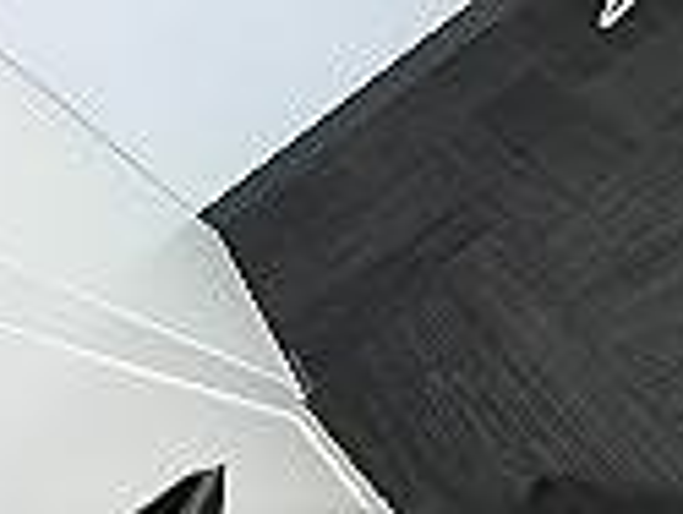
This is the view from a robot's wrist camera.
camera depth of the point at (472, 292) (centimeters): 104.9
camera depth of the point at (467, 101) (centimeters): 126.6
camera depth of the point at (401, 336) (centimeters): 105.9
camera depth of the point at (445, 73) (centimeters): 133.1
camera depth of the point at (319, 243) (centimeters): 123.1
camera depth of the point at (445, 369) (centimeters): 100.3
